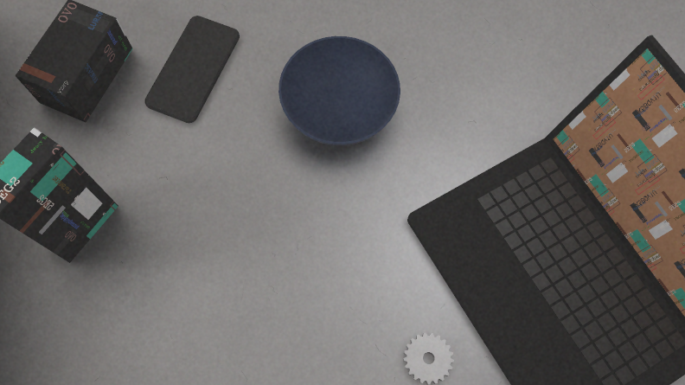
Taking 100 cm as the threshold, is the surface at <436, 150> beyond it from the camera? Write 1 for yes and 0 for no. 0
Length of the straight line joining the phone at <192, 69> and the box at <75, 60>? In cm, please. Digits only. 14.1
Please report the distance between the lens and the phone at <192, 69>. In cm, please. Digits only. 85.8
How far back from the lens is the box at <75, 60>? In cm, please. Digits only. 78.9
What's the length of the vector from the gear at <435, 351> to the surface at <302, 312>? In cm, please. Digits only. 15.8
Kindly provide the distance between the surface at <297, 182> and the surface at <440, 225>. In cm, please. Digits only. 18.3
